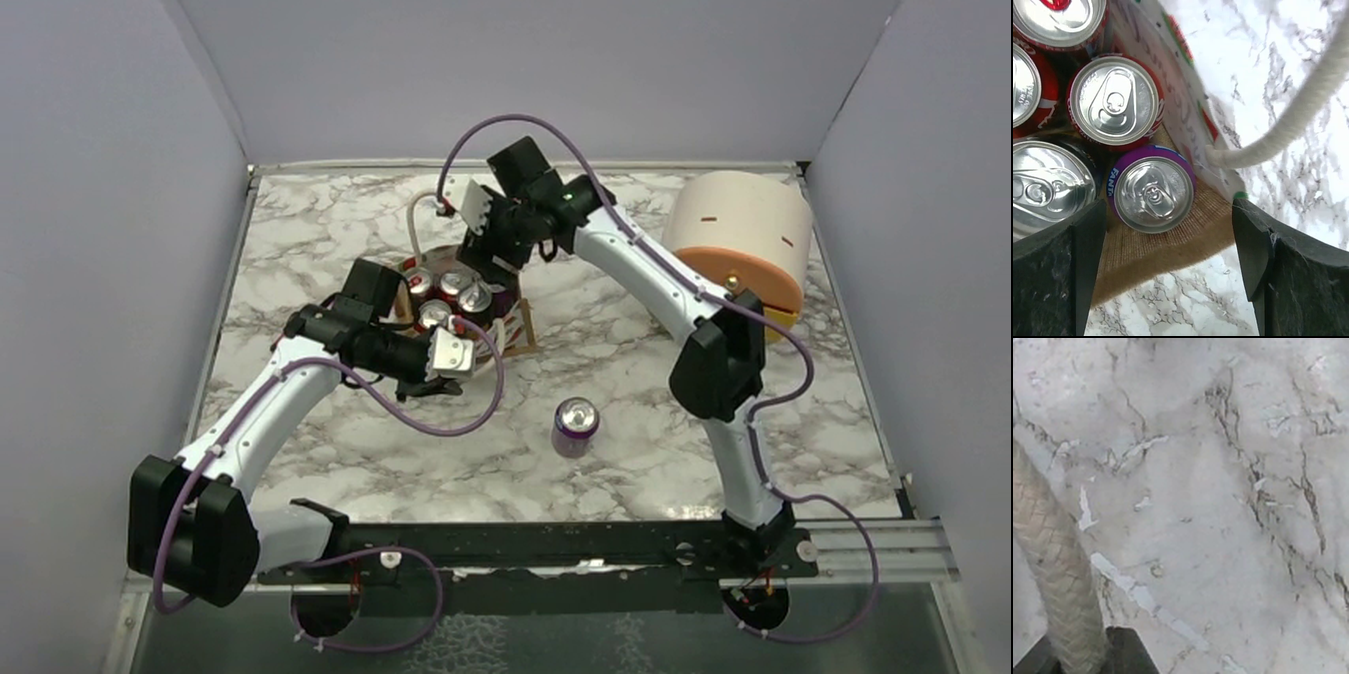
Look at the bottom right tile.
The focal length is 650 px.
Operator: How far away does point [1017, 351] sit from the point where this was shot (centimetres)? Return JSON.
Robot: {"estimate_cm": 30}
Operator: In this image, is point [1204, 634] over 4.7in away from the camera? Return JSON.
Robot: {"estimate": true}
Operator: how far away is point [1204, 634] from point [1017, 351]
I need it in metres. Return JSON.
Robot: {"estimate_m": 0.15}
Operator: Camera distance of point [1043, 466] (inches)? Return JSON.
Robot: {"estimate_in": 11}
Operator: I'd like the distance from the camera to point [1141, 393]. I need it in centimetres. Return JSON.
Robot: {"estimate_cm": 29}
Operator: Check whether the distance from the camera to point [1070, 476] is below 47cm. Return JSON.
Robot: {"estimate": true}
